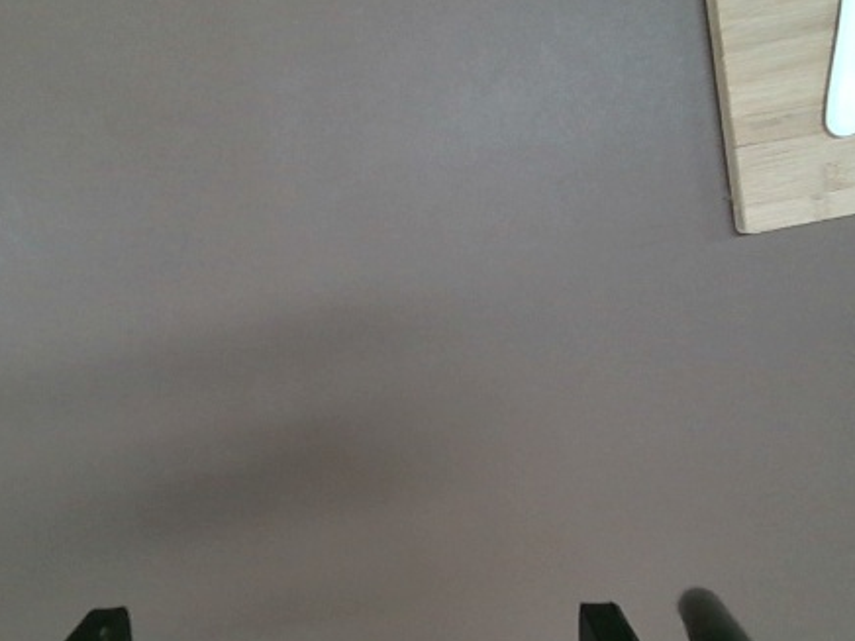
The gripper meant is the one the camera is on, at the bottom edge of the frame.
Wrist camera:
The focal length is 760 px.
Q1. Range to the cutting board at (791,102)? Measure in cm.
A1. 46.7 cm.

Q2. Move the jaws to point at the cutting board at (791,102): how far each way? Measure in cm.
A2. The move is 25.3 cm to the right and 17.1 cm up.

